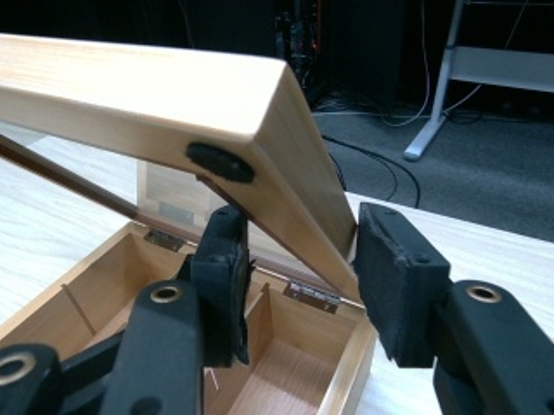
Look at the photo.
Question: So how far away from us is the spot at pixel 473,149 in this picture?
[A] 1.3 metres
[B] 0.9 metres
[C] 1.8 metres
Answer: C

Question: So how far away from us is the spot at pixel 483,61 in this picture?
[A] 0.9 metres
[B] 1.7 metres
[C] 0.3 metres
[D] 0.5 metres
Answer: B

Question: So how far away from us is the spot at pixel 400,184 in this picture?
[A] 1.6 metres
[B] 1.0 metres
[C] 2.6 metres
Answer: A

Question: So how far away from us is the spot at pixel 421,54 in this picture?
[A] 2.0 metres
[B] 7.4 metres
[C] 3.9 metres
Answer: A

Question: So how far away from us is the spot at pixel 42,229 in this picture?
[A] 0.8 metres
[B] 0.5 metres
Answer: B

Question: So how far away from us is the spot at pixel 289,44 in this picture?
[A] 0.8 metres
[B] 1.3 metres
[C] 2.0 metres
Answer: C

